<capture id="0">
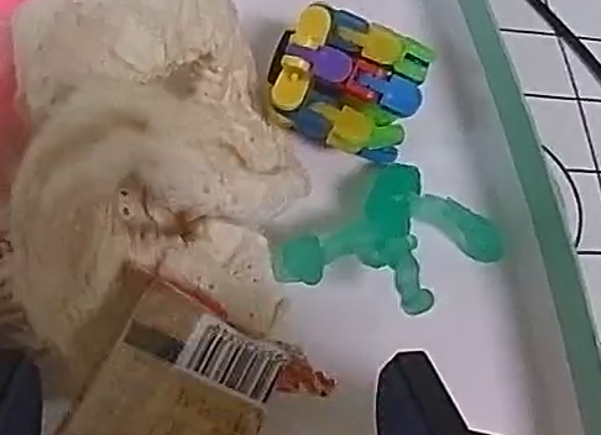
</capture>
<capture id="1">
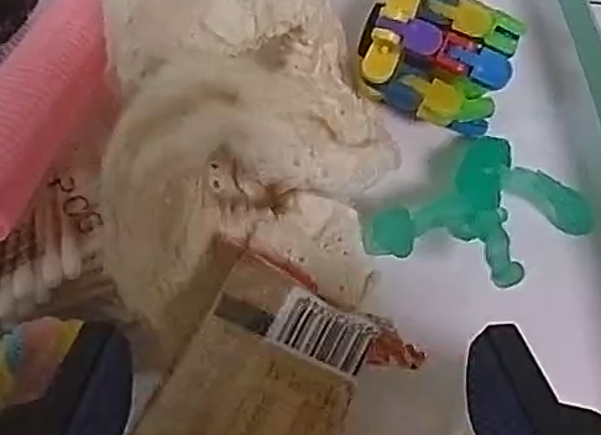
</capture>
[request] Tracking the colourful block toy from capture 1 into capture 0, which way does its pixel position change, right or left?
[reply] left
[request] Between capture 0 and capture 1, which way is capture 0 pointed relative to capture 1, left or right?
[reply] right
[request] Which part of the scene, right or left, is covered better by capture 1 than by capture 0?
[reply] left
